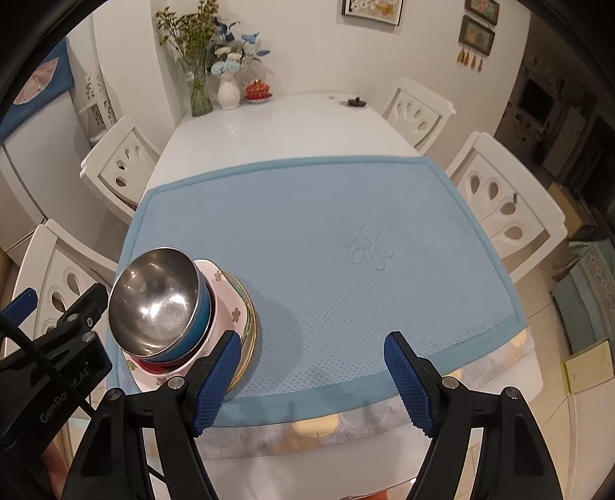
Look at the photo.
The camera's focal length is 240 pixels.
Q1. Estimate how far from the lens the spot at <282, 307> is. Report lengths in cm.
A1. 32.0 cm.

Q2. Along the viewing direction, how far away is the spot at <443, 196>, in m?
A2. 0.459 m.

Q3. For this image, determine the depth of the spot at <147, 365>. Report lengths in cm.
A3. 18.6 cm.

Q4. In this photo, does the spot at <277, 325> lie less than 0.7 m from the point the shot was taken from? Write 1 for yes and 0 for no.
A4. 1

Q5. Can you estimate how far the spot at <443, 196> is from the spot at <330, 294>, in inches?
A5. 14.4 in.

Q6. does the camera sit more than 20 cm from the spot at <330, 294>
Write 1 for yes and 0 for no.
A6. 1

